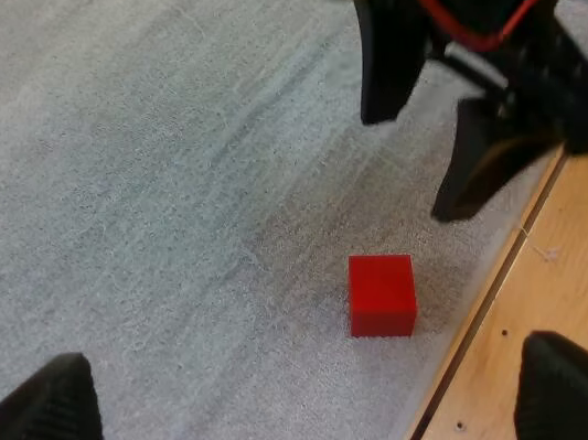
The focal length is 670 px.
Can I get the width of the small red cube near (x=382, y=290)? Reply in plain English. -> The span of the small red cube near (x=382, y=290) from edge to edge is 1.5 inches.
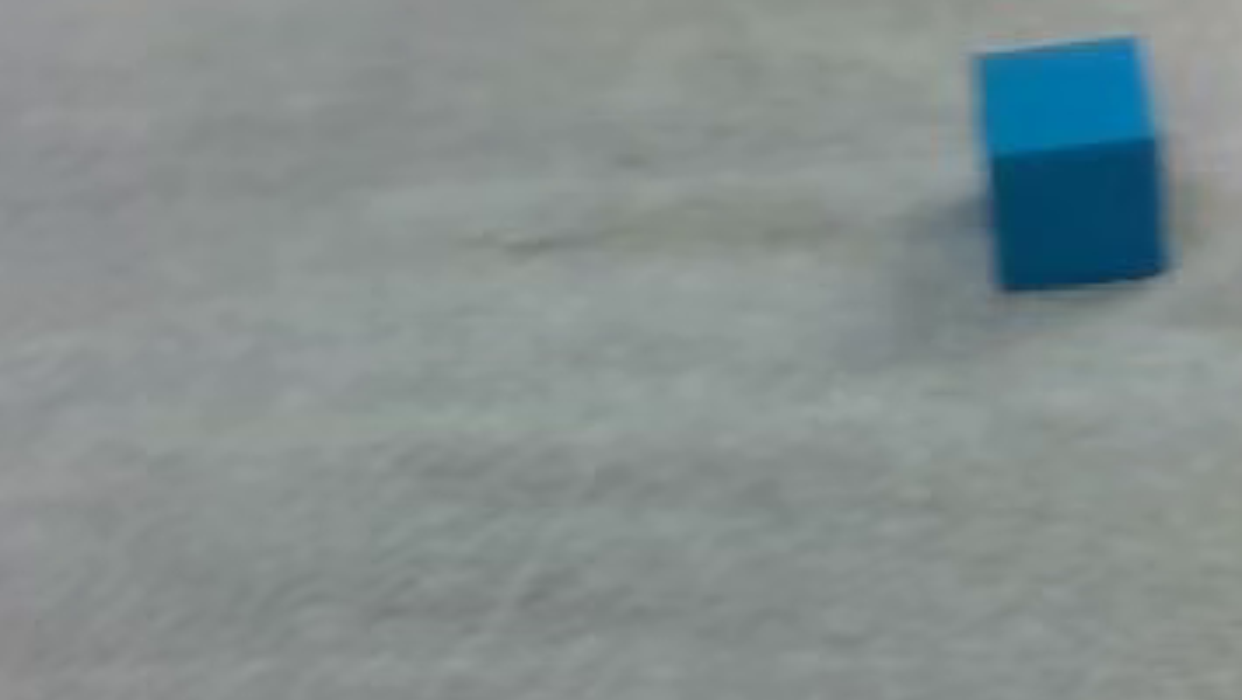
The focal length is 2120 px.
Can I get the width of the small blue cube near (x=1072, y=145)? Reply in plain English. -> The span of the small blue cube near (x=1072, y=145) from edge to edge is 1.5 inches.
